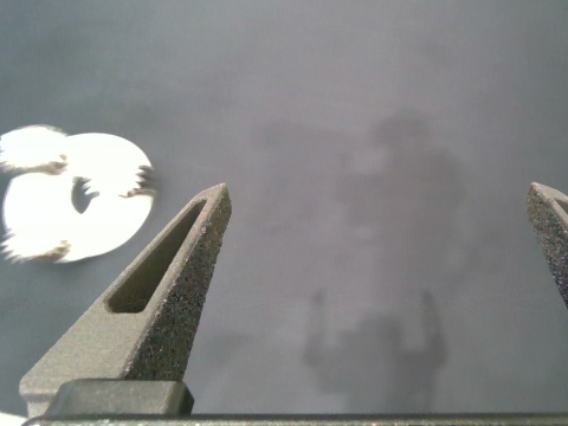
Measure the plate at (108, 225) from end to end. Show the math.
Real size: about 16.6 cm
Edges: (5, 194), (155, 194)
Size in the image = 155 - 5 = 150 px
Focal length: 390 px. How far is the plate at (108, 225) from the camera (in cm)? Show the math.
Depth = focal length * real size / size in the image = 390 * 16.6 / 150 = 43.2 cm
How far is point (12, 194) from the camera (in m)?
0.413
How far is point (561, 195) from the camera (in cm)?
11.3
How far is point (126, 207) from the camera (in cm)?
40.7
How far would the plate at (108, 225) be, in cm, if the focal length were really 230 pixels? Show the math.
Depth = focal length * real size / size in the image = 230 * 16.6 / 150 = 25.5 cm
